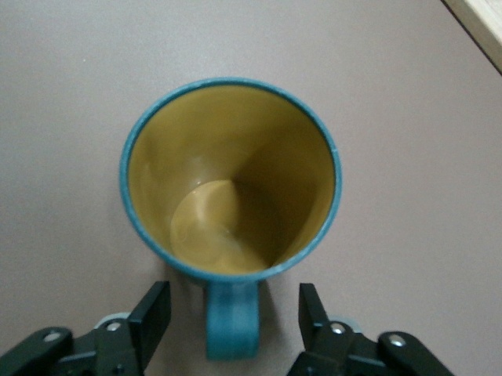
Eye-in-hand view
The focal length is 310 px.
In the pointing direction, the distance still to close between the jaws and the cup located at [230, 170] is 39 millimetres.
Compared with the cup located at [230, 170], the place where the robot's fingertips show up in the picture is lower.
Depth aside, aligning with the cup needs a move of 4 millimetres left and 73 millimetres up.
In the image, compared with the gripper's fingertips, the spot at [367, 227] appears higher.
